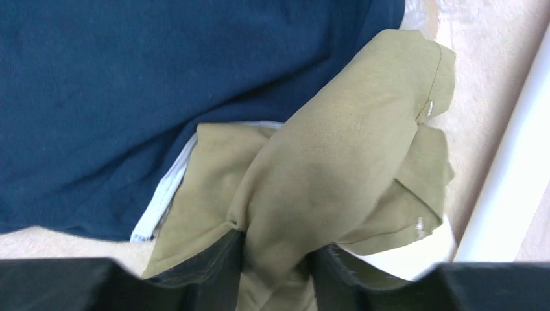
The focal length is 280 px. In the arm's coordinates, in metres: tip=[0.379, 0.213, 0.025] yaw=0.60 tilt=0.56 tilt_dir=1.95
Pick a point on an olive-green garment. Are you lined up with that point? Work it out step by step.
Olive-green garment: at (338, 183)
Going straight down, the gripper lands at: (275, 228)
Error right in the picture: about 0.019 m
Error up in the picture: about 0.034 m
Picture right, in the arm's axes = (cos(yaw), sin(yaw)) = (cos(0.60), sin(0.60)) = (0.825, 0.565)
Picture up, in the arm's axes = (-sin(yaw), cos(yaw)) = (-0.565, 0.825)
Move = error right * picture right + error up * picture up = 0.019 * (0.825, 0.565) + 0.034 * (-0.565, 0.825) = (-0.004, 0.039) m
New position = tip + move = (0.379, 0.213) + (-0.004, 0.039) = (0.375, 0.252) m
Distance to move = sqrt((-0.004)^2 + 0.039^2) = 0.039 m
Lined up (within 0.02 m)? 0.039 >= 0.02, so no
